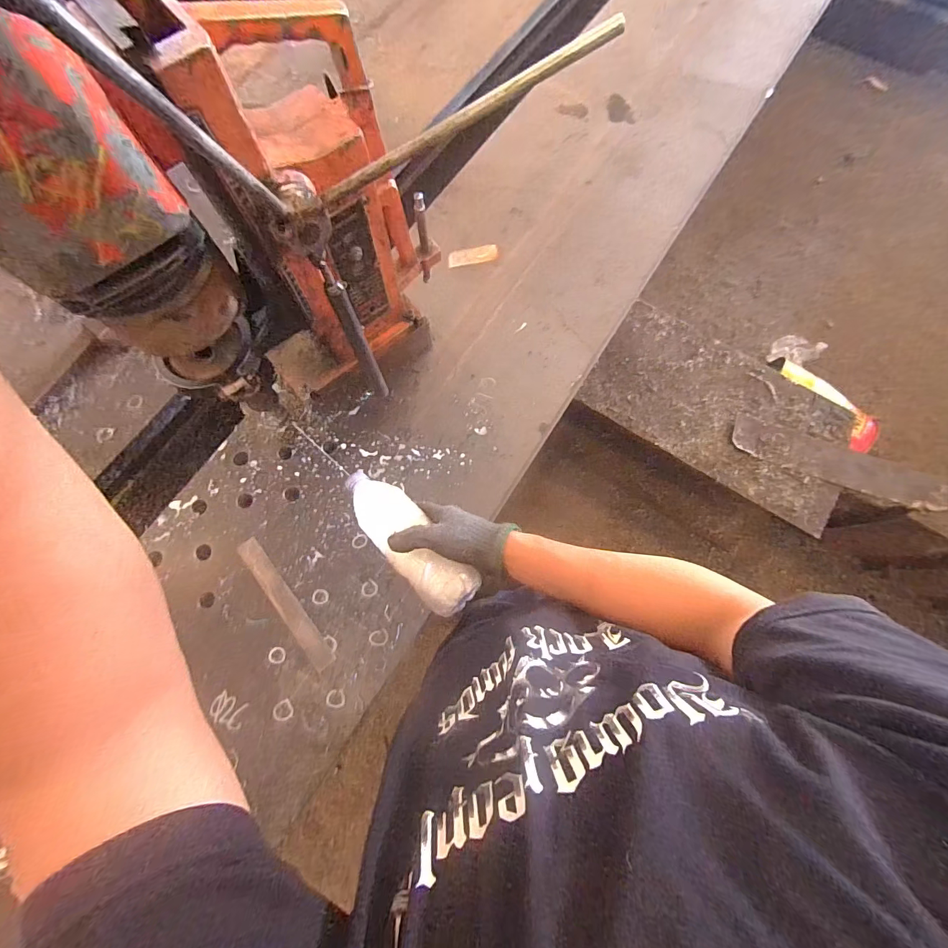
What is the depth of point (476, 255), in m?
0.786
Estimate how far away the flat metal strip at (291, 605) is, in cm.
62.0
